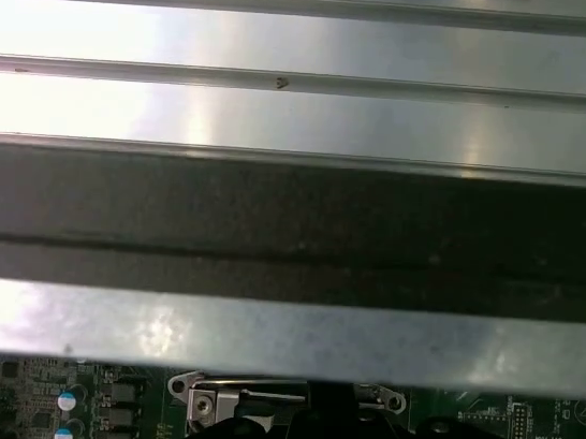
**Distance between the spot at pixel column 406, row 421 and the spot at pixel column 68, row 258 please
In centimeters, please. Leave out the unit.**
17.8

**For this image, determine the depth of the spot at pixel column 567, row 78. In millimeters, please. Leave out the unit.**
210

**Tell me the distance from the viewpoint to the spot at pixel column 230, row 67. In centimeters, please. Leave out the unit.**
21.8

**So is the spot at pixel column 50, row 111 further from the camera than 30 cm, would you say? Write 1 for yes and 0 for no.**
0

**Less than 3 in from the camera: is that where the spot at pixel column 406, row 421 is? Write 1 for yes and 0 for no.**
0

